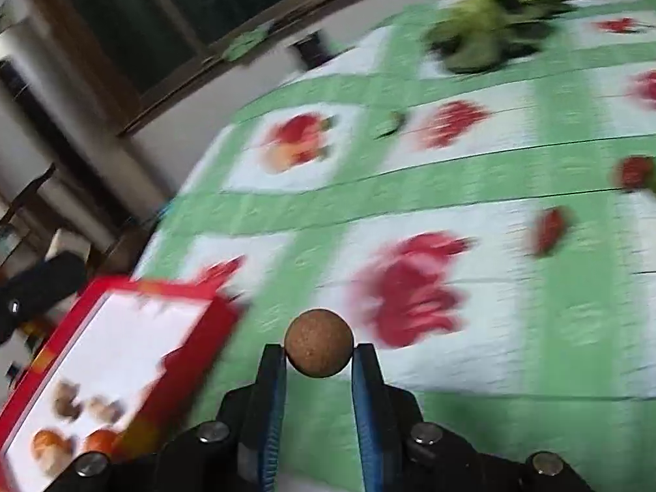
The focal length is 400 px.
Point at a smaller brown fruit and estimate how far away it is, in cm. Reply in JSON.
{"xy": [318, 352], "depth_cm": 11.8}
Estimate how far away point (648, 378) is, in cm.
11.8
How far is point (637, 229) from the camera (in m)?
0.166
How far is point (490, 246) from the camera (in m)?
0.221
